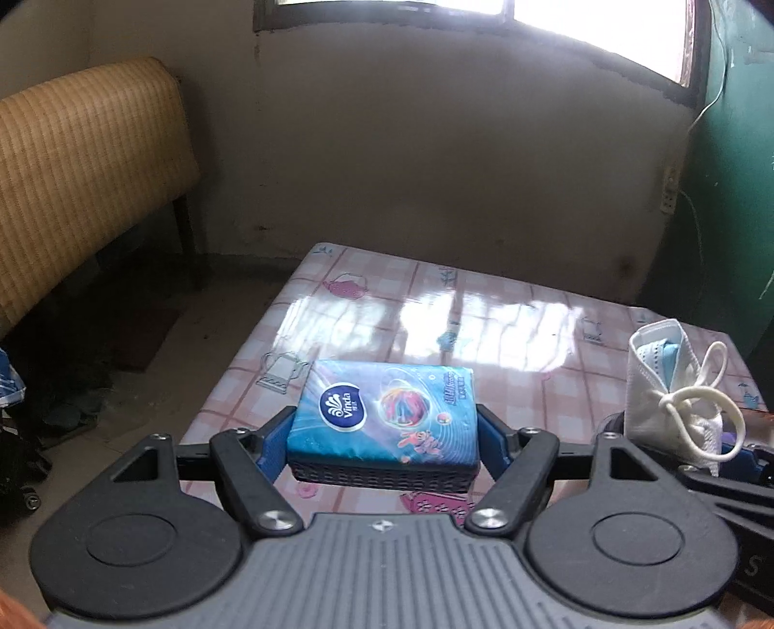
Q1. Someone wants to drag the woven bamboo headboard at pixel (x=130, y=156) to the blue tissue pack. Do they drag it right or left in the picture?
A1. right

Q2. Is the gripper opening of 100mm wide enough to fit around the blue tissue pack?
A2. yes

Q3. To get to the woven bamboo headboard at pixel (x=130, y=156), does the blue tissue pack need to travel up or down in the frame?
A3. up

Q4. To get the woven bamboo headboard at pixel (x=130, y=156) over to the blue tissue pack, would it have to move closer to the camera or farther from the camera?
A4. closer

